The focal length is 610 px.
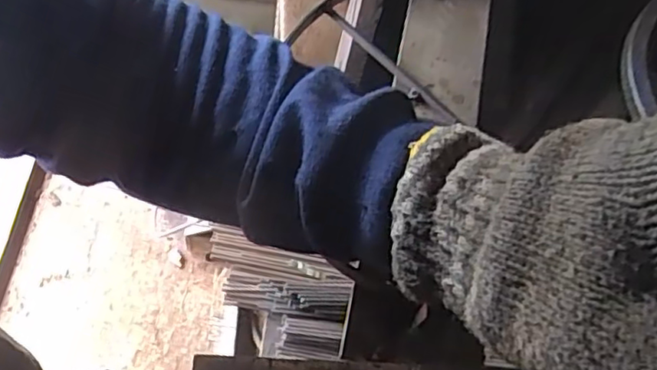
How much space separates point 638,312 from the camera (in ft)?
0.587

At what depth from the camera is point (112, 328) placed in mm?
1213

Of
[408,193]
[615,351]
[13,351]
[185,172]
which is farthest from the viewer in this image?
[13,351]

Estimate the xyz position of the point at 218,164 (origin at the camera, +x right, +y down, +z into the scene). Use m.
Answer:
(-0.051, -0.009, 0.273)

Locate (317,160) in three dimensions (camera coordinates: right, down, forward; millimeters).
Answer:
(-6, -10, 239)

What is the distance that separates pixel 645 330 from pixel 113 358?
117.2 cm

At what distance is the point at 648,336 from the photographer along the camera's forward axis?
0.576 feet

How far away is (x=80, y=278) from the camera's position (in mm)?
1257

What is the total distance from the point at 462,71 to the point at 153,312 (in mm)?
1022

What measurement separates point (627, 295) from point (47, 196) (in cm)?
135.6

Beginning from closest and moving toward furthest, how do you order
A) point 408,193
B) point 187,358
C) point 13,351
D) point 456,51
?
point 408,193
point 456,51
point 13,351
point 187,358

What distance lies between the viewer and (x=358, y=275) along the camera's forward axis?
0.309 meters

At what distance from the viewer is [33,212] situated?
130.4 cm

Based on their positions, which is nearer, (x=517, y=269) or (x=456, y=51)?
(x=517, y=269)

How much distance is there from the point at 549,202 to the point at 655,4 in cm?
29.4

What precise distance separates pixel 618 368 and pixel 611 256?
0.029 m

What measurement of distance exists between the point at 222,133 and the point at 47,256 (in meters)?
1.169

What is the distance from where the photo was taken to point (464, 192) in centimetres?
22.2

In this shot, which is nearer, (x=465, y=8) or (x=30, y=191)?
(x=465, y=8)

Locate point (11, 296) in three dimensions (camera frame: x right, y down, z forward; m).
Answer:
(-0.683, 0.243, 1.201)

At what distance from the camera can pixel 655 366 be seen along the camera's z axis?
0.173m

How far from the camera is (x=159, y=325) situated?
1.233 m

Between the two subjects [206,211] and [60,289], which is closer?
[206,211]
